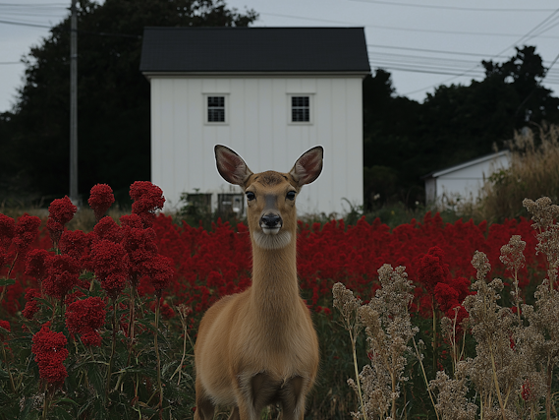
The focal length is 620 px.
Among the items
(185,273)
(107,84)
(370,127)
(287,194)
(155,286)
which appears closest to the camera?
(155,286)

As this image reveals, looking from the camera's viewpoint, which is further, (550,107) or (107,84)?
(550,107)

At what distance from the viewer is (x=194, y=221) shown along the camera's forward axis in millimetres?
13663

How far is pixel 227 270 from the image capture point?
5397 millimetres

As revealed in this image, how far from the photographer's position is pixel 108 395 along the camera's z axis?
9.28 ft

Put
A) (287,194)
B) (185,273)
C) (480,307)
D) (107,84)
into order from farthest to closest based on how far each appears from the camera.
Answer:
(107,84), (185,273), (287,194), (480,307)

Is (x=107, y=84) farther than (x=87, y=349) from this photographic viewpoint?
Yes

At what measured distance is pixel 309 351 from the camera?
3200 mm

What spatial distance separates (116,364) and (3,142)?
1859 inches

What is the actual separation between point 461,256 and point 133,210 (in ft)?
11.7

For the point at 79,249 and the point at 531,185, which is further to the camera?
the point at 531,185

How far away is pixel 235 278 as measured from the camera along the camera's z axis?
597 cm

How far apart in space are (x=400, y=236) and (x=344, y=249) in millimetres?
978

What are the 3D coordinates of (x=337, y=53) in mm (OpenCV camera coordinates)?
(2275, -6135, 24314)

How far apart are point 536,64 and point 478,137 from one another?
9763 millimetres

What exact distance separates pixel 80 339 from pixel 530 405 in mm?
2026

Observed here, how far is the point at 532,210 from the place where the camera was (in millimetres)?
3260

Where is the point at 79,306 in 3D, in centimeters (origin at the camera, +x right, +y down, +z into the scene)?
(-79, 38, 243)

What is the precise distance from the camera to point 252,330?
3.18 metres

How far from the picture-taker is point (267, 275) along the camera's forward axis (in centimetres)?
330

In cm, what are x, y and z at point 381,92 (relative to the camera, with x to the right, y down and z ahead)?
(729, -835, 4426)

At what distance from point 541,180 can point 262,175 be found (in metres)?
9.90

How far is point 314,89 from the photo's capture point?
23.6 metres
